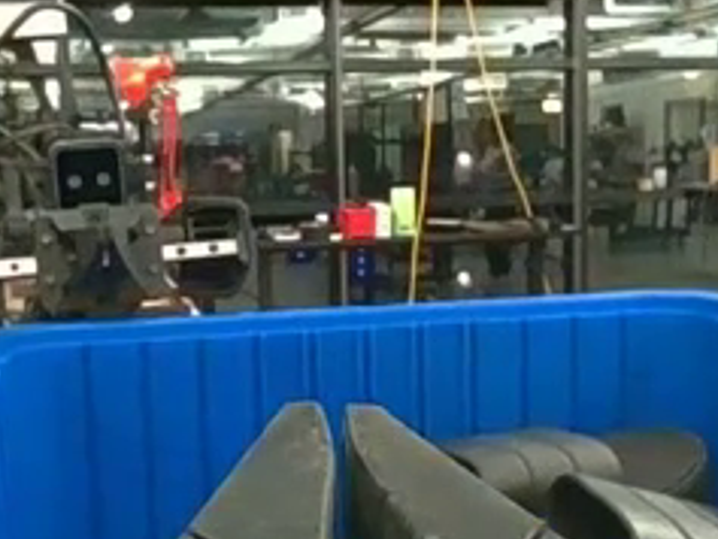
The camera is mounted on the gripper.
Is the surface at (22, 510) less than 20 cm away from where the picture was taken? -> No.
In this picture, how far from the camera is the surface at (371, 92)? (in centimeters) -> Around 558.9 cm.
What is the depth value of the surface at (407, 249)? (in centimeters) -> Around 543.0 cm.
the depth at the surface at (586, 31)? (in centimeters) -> Around 572.8 cm.
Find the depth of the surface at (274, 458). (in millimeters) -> Around 88 mm.
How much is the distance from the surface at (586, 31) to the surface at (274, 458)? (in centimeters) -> Around 593.8 cm.
